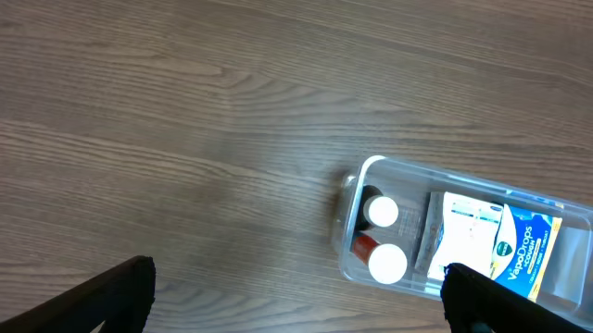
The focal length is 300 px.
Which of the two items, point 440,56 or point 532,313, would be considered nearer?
point 532,313

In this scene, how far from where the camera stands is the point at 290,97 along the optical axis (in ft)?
1.32

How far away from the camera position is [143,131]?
378 mm

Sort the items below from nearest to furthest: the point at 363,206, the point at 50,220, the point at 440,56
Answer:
1. the point at 363,206
2. the point at 50,220
3. the point at 440,56

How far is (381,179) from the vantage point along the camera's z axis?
40.9 cm

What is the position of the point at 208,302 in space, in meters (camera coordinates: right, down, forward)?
(-0.112, 0.169, 0.375)

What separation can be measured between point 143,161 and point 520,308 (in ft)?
1.30

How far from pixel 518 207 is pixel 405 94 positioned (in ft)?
0.67

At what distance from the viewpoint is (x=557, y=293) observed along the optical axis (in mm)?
417

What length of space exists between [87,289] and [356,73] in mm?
401

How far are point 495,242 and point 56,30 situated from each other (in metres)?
0.61

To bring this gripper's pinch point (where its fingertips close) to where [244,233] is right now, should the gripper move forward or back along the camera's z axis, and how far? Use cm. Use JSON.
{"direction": "forward", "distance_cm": 28.9}

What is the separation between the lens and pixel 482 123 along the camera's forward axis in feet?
1.42

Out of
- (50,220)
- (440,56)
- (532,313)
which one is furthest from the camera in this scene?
(440,56)

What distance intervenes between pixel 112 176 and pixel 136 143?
0.05 metres

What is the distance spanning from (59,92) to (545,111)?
0.67 metres

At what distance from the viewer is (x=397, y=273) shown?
262 mm

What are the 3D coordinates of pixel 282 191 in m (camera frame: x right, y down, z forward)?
(-0.021, 0.031, 0.393)

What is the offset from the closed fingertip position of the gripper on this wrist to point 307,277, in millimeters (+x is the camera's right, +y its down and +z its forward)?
(13, 109, 295)

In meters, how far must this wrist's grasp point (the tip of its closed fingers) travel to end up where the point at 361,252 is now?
0.20

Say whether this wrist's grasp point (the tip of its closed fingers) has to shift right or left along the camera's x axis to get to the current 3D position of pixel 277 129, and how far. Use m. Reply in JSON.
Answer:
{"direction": "left", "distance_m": 0.026}

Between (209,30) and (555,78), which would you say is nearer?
(209,30)

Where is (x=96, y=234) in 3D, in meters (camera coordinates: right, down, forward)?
(-0.246, 0.082, 0.365)

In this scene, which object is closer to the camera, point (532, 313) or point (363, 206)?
point (532, 313)

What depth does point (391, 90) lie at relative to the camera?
41.9cm

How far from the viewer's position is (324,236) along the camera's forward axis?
15.58 inches

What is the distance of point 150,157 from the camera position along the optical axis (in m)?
0.38
